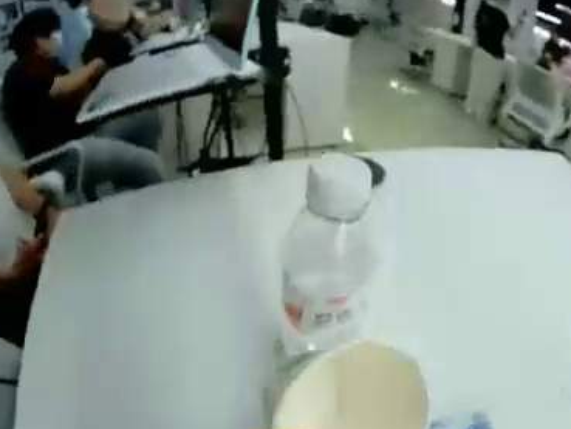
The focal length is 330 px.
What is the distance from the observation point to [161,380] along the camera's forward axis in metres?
0.239

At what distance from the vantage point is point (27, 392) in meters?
0.209

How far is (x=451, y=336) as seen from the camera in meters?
0.278

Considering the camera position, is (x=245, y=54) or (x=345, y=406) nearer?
(x=345, y=406)

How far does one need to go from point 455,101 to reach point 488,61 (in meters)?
0.833

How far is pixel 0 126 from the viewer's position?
3.189 feet

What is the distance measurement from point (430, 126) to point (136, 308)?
2.883 metres

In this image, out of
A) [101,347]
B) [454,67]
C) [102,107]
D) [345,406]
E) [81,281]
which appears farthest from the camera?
[454,67]

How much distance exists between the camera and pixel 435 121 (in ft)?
8.922

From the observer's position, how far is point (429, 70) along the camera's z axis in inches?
146.56

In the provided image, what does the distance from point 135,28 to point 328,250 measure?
239.1 cm

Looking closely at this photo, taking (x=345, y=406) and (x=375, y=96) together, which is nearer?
(x=345, y=406)

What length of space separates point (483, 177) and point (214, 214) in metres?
0.473

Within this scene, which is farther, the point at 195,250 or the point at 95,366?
the point at 195,250

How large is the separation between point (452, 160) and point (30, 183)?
3.658 ft

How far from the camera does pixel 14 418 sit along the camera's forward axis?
196 mm

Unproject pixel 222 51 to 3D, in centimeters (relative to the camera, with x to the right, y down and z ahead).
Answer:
(-10.0, -28.0, 50.0)

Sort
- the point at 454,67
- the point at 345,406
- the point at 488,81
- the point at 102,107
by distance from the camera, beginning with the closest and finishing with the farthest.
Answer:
the point at 345,406 < the point at 102,107 < the point at 488,81 < the point at 454,67

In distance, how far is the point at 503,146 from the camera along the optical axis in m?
2.461

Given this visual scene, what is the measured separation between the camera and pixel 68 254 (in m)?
0.358

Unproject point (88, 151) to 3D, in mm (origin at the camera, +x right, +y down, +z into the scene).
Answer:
(-745, -281, 1095)

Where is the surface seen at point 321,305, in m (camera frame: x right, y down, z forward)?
(0.021, 0.053, 0.186)

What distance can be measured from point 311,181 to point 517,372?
29.0 centimetres
